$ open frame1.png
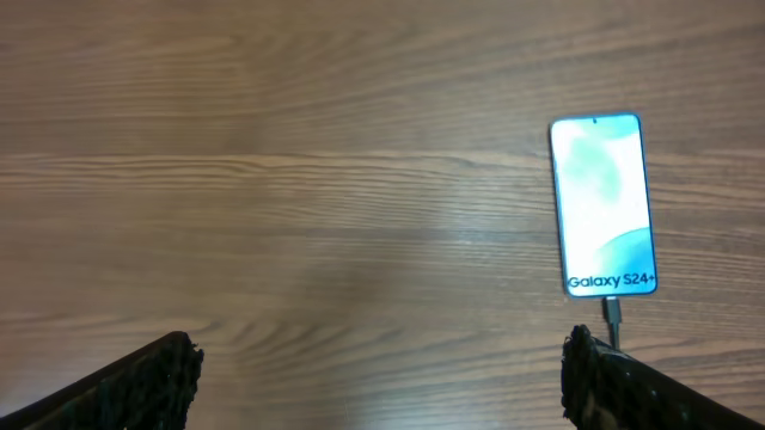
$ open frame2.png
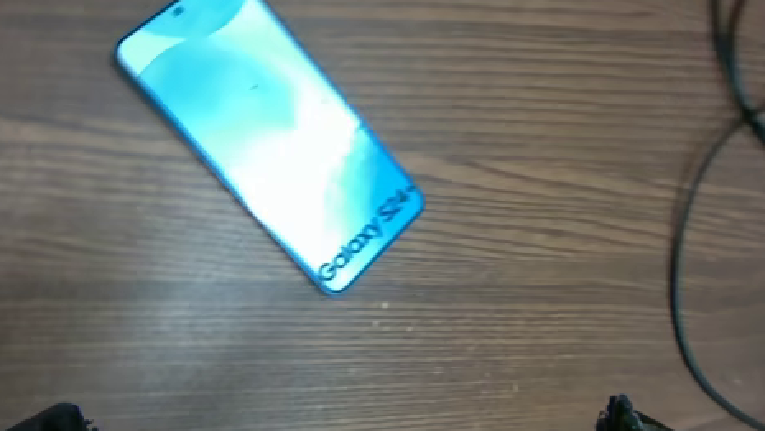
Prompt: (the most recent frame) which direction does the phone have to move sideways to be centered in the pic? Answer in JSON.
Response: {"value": "right"}

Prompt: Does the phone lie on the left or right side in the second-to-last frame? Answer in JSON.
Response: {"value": "right"}

